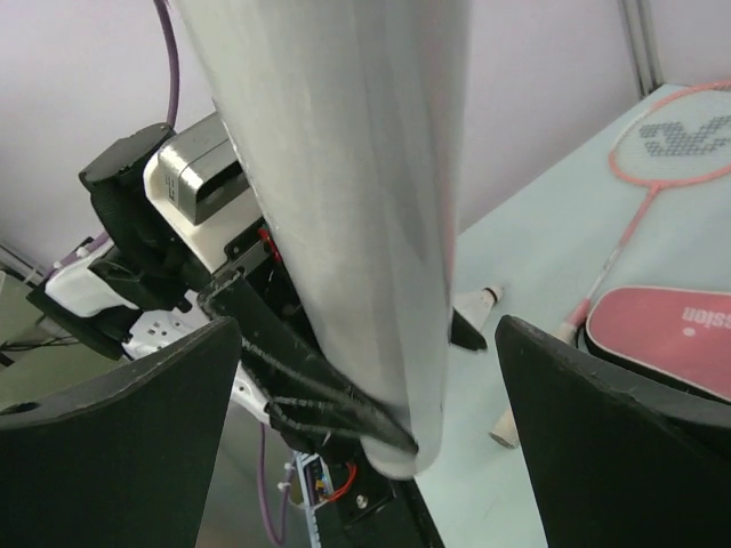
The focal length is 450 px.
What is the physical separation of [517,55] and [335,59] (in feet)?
2.476

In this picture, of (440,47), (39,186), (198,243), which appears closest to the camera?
(440,47)

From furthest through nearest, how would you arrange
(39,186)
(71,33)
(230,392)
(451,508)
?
(39,186) > (71,33) > (451,508) > (230,392)

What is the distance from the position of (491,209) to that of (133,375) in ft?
2.733

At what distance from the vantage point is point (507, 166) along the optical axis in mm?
826

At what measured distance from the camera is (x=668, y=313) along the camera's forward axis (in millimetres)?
478

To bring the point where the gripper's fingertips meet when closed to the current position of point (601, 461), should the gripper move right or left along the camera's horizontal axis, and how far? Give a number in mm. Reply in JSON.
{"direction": "right", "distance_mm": 45}

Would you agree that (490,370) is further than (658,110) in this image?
No

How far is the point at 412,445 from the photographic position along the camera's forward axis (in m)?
0.214

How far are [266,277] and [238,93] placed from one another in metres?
0.142

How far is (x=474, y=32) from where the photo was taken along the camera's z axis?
2.280ft

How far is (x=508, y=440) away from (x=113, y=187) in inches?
17.07

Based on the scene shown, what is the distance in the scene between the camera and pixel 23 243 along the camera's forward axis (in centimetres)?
66.0

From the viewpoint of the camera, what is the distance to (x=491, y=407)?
53.5 centimetres

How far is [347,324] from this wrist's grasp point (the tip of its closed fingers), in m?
0.018

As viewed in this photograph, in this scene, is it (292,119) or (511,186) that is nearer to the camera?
(292,119)

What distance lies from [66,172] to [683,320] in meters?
0.805

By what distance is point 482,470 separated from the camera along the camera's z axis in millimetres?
488

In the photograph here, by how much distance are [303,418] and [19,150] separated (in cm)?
62.3

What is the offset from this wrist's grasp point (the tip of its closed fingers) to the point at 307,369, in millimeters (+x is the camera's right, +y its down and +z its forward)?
(-28, 27, 61)

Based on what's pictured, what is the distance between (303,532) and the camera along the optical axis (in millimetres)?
556

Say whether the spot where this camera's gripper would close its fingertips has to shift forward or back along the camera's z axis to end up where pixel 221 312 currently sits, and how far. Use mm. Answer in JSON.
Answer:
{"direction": "forward", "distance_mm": 49}

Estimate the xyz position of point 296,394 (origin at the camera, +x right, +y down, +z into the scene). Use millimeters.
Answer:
(-37, 59, 224)

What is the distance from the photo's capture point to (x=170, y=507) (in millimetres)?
100

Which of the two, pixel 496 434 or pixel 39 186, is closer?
pixel 496 434

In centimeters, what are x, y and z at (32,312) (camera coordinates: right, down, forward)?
(-52.2, 5.5, 68.1)

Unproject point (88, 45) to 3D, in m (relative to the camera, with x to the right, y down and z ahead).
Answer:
(-0.361, -0.297, 0.565)
